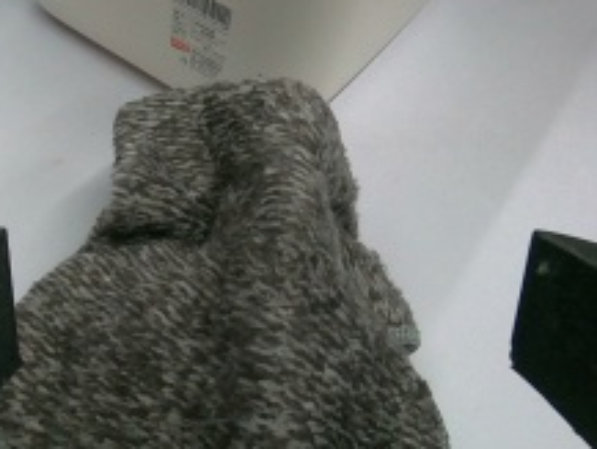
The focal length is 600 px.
Query: Which object lies further away from the lens, point (97, 166) or point (182, 312)?
Result: point (97, 166)
Query: I'd like the distance from the camera to the grey knitted cloth at (246, 342).
Result: 0.130m
Query: camera distance: point (573, 64) less than point (45, 20)?
Result: no
Query: Between the grey knitted cloth at (246, 342) and point (45, 20), what's the distance?
Result: 0.236m
Query: How far is point (540, 72) from where the picture was taken?
Result: 0.362m
Query: How far from the camera would you say point (45, 439) is?
Result: 0.141m
Query: How much distance separates the camera from point (108, 420)?
Result: 0.141m
